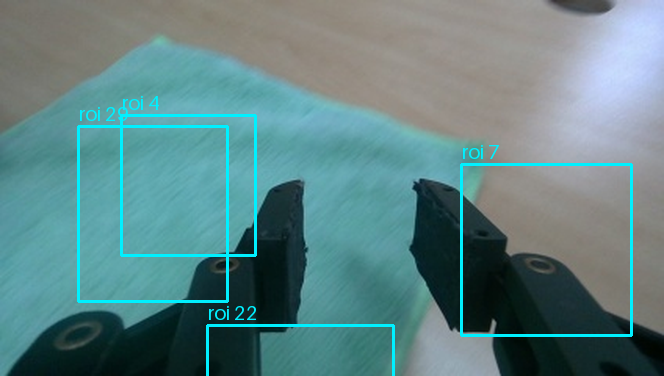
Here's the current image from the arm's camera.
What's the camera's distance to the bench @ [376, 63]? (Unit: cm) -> 23.2
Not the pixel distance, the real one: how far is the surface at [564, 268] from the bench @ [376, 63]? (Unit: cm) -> 19.4
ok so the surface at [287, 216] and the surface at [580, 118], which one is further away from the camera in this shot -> surface at [580, 118]
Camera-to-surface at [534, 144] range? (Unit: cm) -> 18.3
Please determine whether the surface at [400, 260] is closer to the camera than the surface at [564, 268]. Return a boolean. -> False
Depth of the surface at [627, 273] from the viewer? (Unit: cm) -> 14.0
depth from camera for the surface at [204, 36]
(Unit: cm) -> 25.9
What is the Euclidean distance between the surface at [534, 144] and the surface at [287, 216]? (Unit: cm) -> 16.0
